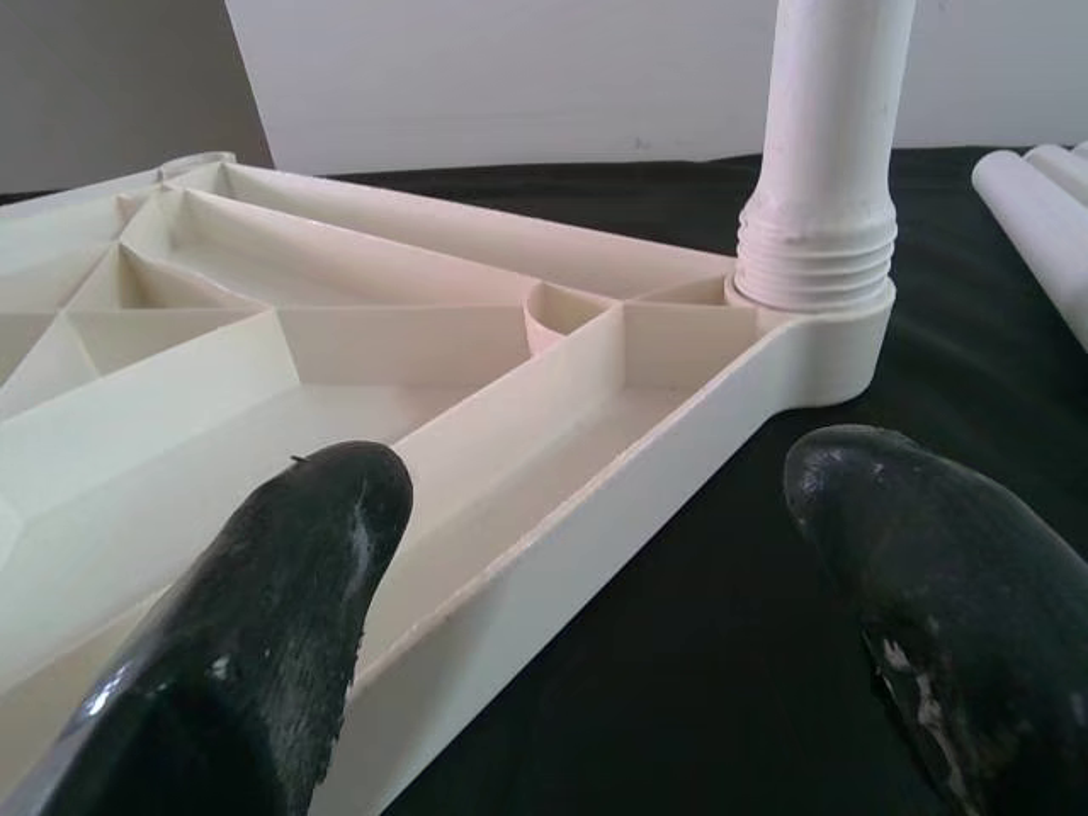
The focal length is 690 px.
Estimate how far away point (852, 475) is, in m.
0.083
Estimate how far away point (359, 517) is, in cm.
7.9
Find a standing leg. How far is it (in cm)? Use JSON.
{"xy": [825, 152], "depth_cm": 18.8}
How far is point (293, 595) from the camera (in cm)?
6.4
